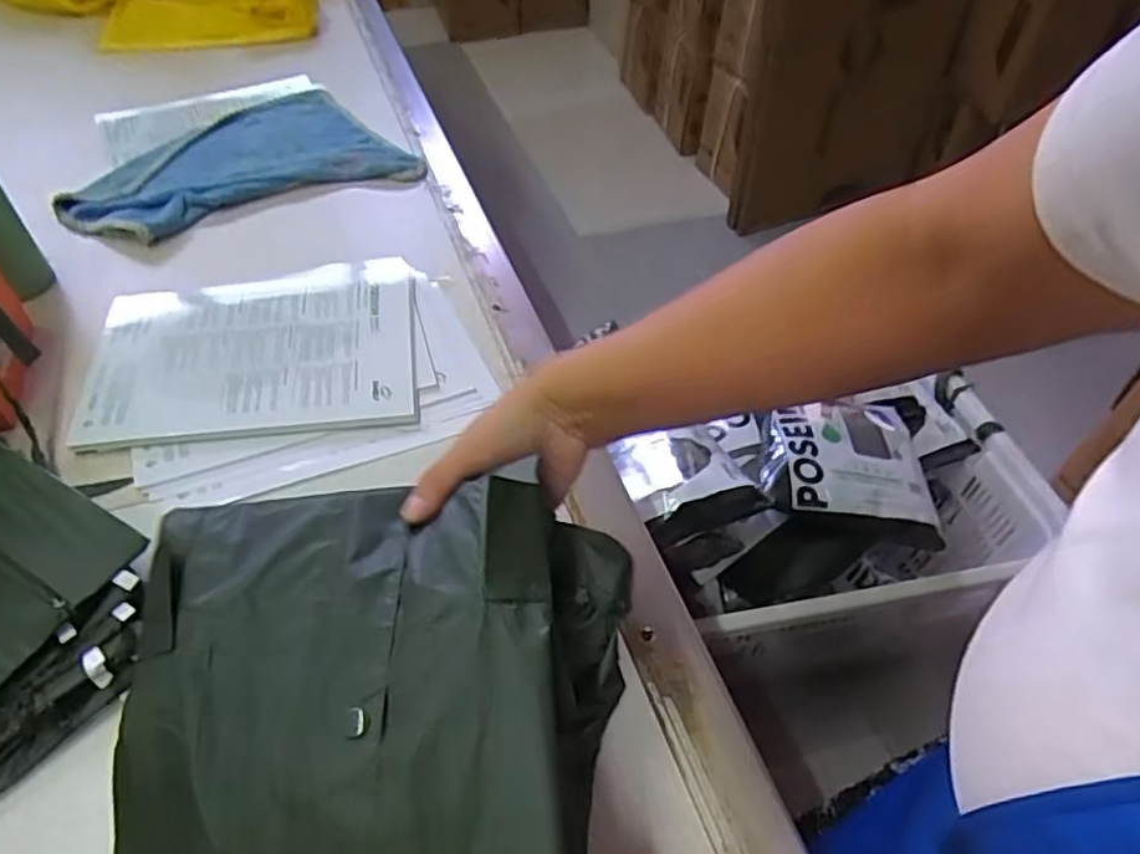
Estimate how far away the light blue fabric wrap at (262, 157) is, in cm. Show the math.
Endpoints: (53, 211), (376, 132)
Real span ≈ 38.6 cm
Apparent span = √((376 − 53)² + (211 − 132)²) = 333 px
Focal length ≈ 740 px
Depth = focal length × real span / apparent span = 740 × 38.6 / 333 = 85.8 cm
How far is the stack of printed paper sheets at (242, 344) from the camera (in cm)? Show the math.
Endpoints: (90, 366), (415, 338)
Real span ≈ 29.1 cm
Apparent span = √((415 − 90)² + (366 − 338)²) = 326 px
Depth = focal length × real span / apparent span = 740 × 29.1 / 326 = 66.1 cm
